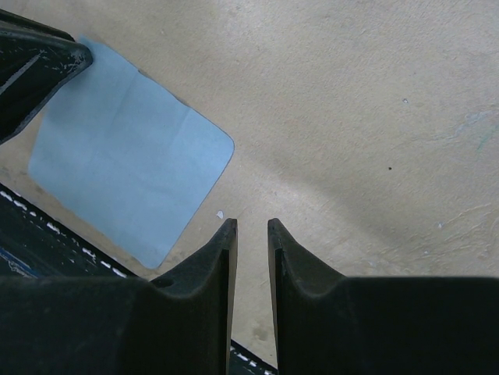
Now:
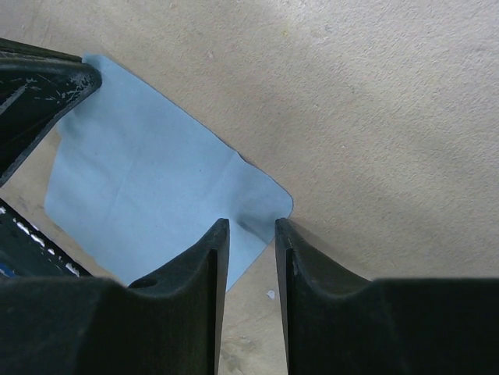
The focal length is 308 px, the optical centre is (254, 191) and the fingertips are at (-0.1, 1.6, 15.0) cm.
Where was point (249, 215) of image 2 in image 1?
[202, 155]
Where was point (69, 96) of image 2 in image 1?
[69, 68]
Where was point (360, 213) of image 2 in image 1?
[274, 136]
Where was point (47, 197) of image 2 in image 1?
[32, 160]
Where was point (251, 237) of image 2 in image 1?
[204, 173]
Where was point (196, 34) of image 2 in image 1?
[151, 17]
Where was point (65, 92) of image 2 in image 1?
[66, 64]
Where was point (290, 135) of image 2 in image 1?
[221, 84]
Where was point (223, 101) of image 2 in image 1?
[173, 64]
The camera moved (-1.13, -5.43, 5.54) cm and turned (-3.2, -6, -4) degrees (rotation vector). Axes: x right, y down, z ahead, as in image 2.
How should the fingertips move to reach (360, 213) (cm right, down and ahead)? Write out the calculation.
Match in image 1: (274, 136)
Lens distortion: small
Without the rotation = (274, 136) rotated by (3.2, 6, 4) degrees = (312, 120)
Shift in y = 120 − 213 = -93 px
Pixels from centre = 120 − 191 = -71 px
Depth = (focal length × move down − pixels from centre × move ahead) / shift = (308 × (-5.43) − (-71) × 5.54) / (-93) = (-1672.44 − (-393.34)) / (-93) = -1279.1 / (-93) = 13.8 cm
Right of the camera = (x − centre x) × depth / focal length = (360 − 254) × 13.8 / 308 = 4.7 cm
Down from the camera = (y − centre y) × depth / focal length = (213 − 191) × 13.8 / 308 = 1.0 cm
From the fingertips = (right, down, depth) − fingertips = (4.7, 1.0, 13.8) − (-0.1, 1.6, 15.0) = (4.8, -0.6, -1.2) cm
Is that point where the fingertips would close? maybe
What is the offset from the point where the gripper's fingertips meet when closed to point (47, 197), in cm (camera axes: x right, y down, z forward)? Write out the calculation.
Match in image 1: (32, 160)
Lens distortion: small
Without the rotation = (32, 160) rotated by (3.2, 6, 4) degrees = (79, 132)
Shift in y = 132 − 197 = -65 px
Pixels from centre = 132 − 191 = -59 px
Depth = (focal length × move down − pixels from centre × move ahead) / shift = (308 × (-5.43) − (-59) × 5.54) / (-65) = (-1672.44 − (-326.86)) / (-65) = -1345.58 / (-65) = 20.7 cm
Right of the camera ≈ -14.2 cm
Down from the camera ≈ 0.4 cm
From the fingertips = (right, down, depth) − fingertips = (-14.2, 0.4, 20.7) − (-0.1, 1.6, 15.0) = (-14.1, -1.2, 5.7) cm
Is that point where the fingertips would close? no
